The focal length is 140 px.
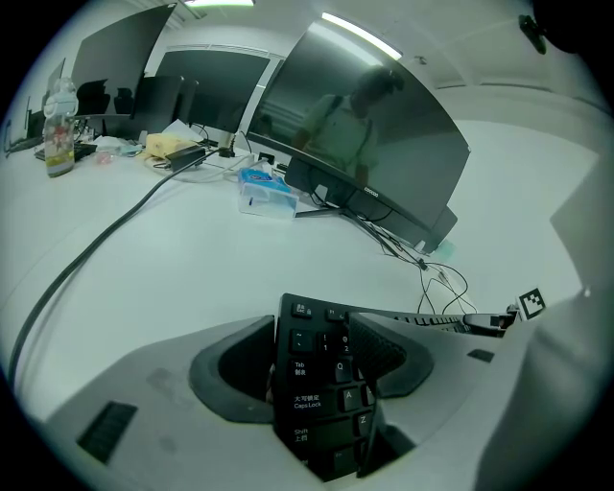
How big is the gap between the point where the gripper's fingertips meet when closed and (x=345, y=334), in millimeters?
27

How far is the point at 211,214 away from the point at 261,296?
0.145m

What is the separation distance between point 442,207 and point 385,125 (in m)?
0.341

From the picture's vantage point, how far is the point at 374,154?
283 mm

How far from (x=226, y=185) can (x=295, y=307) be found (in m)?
0.301

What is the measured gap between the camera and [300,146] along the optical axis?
25.9cm

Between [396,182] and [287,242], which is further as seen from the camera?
[396,182]

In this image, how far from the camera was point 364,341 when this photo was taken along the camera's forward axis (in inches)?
2.80

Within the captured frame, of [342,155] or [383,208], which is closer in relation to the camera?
[342,155]

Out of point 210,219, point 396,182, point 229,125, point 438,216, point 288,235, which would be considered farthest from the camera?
point 229,125

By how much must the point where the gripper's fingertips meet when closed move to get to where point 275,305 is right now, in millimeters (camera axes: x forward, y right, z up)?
(17, -39, -4)

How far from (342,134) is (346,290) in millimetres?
300

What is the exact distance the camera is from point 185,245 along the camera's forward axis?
0.417ft

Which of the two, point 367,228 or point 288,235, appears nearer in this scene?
point 288,235

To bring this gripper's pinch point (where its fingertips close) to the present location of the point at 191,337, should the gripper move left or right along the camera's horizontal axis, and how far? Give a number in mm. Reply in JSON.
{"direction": "left", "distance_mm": 60}

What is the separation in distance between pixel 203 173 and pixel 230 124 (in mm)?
367

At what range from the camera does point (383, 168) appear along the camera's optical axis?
0.987 ft

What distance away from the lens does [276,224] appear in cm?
23.9

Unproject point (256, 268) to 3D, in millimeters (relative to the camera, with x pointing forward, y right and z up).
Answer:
(151, -57, -26)

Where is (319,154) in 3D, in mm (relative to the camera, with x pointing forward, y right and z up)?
(272, 22, 185)

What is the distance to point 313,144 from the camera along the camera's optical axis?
26.0cm

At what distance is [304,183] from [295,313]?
0.399 m

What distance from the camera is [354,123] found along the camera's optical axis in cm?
24.5

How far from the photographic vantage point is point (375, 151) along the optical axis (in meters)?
0.280

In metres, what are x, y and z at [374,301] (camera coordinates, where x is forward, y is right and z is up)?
(0.190, 0.094, -0.083)

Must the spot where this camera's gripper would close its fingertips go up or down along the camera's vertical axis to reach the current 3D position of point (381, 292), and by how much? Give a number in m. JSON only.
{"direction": "down", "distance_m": 0.026}

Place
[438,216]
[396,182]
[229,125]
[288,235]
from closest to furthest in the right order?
1. [288,235]
2. [396,182]
3. [438,216]
4. [229,125]
